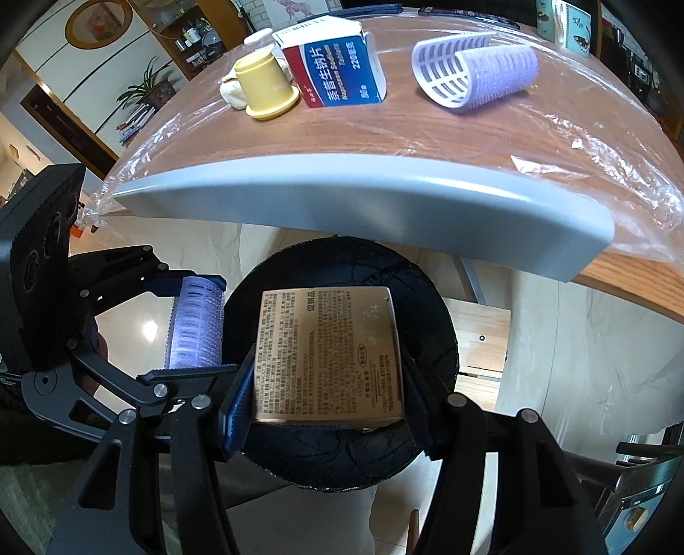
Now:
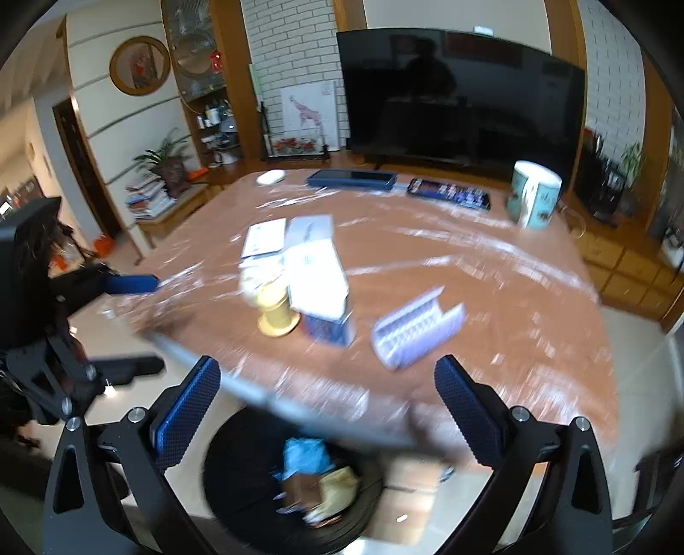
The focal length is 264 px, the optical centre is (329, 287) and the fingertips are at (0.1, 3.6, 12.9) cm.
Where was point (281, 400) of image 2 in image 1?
[285, 158]
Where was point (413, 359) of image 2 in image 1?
[489, 96]
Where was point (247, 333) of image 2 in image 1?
[232, 134]
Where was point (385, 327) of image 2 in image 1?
[432, 47]
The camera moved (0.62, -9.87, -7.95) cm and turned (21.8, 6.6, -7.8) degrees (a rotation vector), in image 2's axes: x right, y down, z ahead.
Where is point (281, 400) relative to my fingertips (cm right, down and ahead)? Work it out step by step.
Same point in image 1: (285, 158)
Lens distortion: too large to triangulate
Depth by eye ≈ 17.8 cm
Right of the camera ≈ -3.5 cm
Down from the camera ≈ 8.3 cm
Offset = (right, down, depth) - fingertips = (-3.5, 8.3, 17.8) - (0.1, 3.6, 12.9) = (-3.6, 4.7, 4.9) cm
If I closed now, would that point be between the fingertips? no
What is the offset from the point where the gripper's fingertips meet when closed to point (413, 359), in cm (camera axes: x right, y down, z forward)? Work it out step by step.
Same point in image 1: (489, 96)
Lens distortion: too large to triangulate
Depth by eye ≈ 19.6 cm
Right of the camera ≈ 6.7 cm
Down from the camera ≈ 5.7 cm
Offset = (right, down, depth) - fingertips = (6.7, 5.7, 19.6) - (0.1, 3.6, 12.9) = (6.6, 2.1, 6.7) cm
If I closed now, would that point be between the fingertips? no
